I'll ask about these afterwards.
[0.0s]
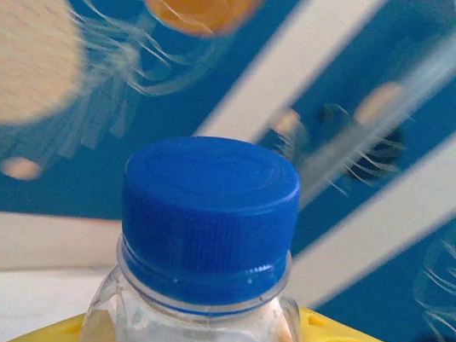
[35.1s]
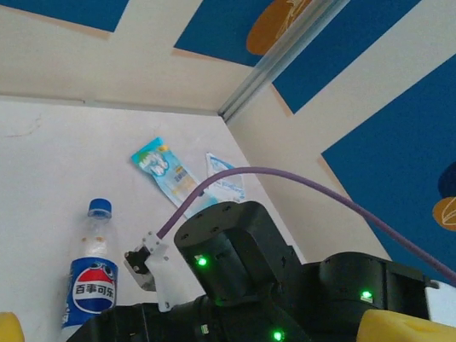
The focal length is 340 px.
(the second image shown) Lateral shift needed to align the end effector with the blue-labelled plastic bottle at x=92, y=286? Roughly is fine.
0.10 m to the left
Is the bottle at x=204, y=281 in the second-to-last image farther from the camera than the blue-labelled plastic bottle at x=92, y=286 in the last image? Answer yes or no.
no
